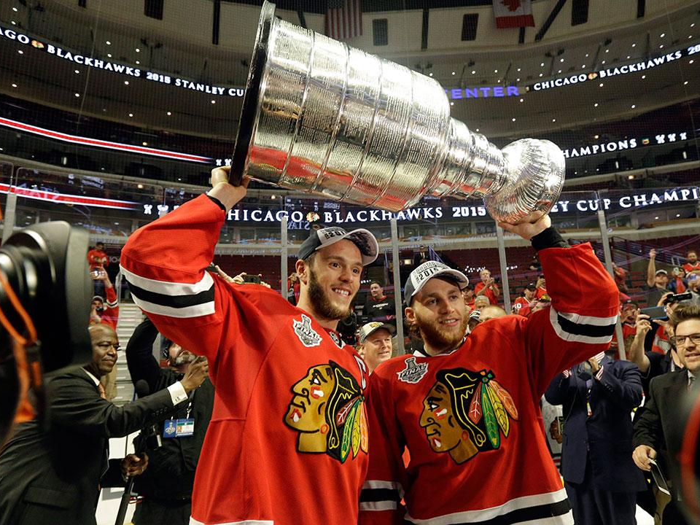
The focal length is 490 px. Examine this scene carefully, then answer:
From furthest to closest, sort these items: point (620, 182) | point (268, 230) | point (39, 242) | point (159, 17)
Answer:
point (620, 182) > point (159, 17) > point (268, 230) > point (39, 242)

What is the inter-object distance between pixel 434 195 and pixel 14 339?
3.74ft

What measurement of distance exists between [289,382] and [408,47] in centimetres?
1492

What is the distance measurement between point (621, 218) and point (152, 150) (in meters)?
14.5

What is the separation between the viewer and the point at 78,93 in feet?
47.8

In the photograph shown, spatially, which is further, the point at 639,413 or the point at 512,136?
the point at 512,136

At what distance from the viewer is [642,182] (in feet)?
49.5

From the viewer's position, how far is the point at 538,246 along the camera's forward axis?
60.9 inches

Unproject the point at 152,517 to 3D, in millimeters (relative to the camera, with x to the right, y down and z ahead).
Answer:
(-1034, 1342, 2631)

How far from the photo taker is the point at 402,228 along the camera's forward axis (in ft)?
16.9

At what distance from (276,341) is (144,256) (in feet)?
1.43

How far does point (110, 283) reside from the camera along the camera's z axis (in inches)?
172

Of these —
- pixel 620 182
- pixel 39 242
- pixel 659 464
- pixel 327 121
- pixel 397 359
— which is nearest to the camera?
pixel 39 242

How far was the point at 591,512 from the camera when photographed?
293 cm

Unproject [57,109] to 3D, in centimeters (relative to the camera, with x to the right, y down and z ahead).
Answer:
(-863, -452, 1494)

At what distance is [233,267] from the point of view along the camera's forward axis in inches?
163

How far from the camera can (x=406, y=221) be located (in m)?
5.21

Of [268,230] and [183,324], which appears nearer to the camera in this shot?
[183,324]

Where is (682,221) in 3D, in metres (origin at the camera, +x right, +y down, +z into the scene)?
(3.83, -0.48, 5.44)

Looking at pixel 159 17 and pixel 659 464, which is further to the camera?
pixel 159 17

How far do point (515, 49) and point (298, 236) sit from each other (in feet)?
41.4

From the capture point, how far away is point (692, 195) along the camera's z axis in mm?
5990

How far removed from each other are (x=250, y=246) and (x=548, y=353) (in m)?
3.79
